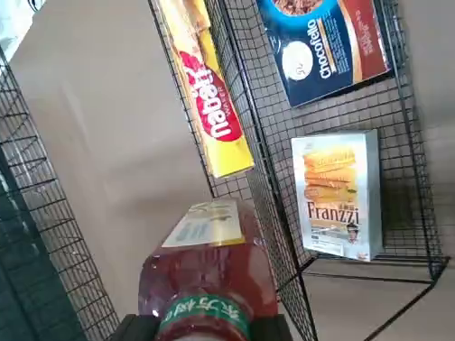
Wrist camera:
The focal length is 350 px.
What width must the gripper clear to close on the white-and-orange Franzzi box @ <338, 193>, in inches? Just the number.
4.1
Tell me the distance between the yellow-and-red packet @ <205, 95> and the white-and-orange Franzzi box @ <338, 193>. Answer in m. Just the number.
0.220
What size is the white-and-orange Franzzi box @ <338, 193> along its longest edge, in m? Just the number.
0.158
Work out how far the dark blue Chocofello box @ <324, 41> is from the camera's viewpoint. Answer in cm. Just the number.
35.9
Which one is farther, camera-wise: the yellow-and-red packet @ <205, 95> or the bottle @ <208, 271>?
yellow-and-red packet
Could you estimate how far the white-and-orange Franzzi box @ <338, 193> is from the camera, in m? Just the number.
0.426
